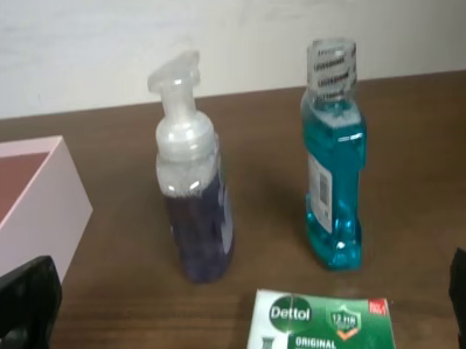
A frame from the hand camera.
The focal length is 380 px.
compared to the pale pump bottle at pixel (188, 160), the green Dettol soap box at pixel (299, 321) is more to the right in this shot.
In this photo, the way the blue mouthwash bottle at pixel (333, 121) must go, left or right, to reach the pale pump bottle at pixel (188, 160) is left.
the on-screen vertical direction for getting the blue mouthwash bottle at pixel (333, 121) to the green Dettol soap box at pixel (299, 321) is down
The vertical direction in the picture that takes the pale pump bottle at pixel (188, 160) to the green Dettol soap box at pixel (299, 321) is down.
